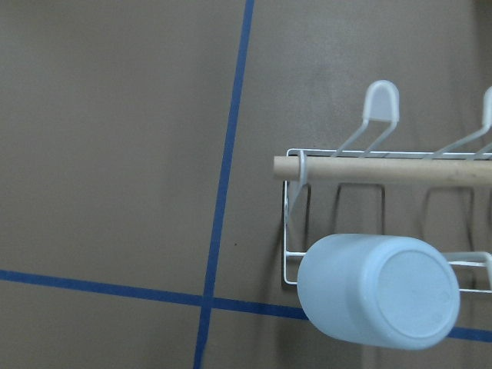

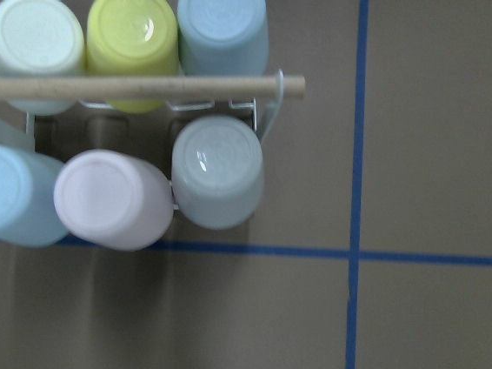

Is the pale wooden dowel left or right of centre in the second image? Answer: left
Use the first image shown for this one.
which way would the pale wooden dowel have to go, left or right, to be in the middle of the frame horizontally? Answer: left
